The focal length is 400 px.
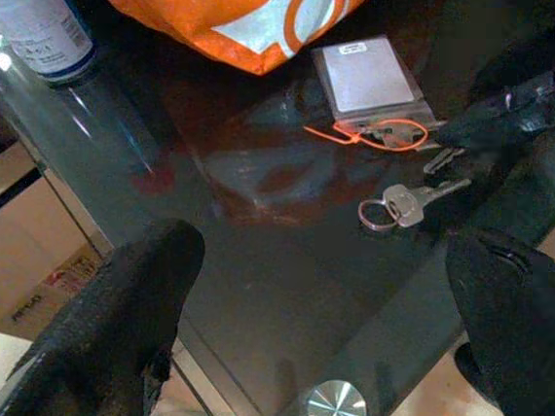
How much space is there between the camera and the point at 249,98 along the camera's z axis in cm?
27.4

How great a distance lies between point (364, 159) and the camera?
0.775ft

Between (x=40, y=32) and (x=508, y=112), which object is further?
(x=40, y=32)

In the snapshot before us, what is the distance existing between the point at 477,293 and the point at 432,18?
0.264 m

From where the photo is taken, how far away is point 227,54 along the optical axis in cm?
26.7

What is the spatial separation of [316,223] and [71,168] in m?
0.173

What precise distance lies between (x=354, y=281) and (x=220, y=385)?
84mm

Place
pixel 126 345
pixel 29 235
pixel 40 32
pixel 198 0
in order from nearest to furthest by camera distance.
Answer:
pixel 126 345 < pixel 198 0 < pixel 40 32 < pixel 29 235

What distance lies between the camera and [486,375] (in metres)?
0.080

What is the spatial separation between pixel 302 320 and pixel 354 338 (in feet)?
0.090

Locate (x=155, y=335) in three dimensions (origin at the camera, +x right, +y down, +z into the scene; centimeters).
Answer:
(-2.3, 2.4, 7.4)

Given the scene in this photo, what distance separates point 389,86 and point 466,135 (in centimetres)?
6.3

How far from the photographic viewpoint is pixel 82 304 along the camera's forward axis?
64 millimetres

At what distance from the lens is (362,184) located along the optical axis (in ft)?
0.752

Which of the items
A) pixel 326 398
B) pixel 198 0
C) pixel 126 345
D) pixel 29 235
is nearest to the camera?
pixel 126 345

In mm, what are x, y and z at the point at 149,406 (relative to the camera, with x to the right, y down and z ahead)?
(-23, 36, 71)

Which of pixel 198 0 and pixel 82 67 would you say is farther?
pixel 82 67

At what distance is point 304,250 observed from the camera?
217mm

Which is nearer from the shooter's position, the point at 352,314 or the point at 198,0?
the point at 352,314

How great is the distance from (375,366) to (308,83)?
0.185m

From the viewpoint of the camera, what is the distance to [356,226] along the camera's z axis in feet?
0.715

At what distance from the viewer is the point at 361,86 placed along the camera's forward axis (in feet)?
0.846

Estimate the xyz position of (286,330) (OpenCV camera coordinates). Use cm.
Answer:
(0.5, 6.2, 19.9)
